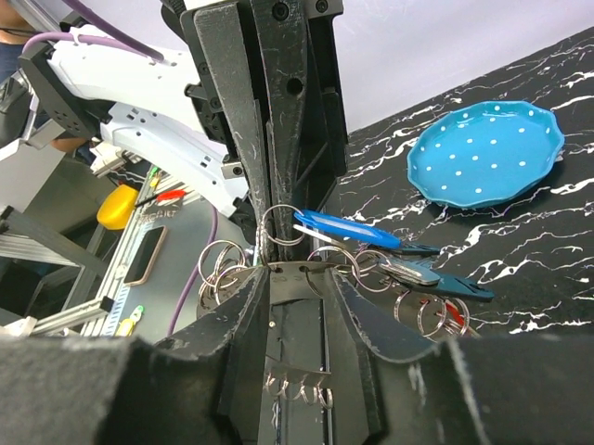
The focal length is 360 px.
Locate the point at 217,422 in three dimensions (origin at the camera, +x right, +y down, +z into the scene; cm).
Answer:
(-1.4, 3.3, 6.1)

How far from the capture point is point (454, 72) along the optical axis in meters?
0.656

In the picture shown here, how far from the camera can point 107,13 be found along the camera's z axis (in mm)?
656

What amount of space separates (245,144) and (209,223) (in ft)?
2.098

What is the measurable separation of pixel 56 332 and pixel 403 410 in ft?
3.295

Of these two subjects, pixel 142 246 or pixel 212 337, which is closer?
pixel 212 337

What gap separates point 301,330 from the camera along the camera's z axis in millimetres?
499

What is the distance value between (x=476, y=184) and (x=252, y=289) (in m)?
0.458

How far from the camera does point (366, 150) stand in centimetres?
66.0

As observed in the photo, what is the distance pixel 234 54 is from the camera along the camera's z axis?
164mm

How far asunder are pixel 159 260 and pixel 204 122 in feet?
1.757

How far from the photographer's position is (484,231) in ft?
1.483

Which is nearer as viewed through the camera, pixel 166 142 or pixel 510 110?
pixel 166 142

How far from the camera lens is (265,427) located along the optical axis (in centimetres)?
43.9

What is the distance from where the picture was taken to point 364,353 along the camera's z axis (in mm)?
64

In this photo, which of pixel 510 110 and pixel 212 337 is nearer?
pixel 212 337

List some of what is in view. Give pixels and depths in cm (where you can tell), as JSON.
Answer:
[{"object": "keyring", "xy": [278, 226]}, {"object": "blue white-dotted plate", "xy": [487, 154], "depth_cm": 50.6}]

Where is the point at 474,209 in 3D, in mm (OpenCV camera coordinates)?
(228, -23, 473)
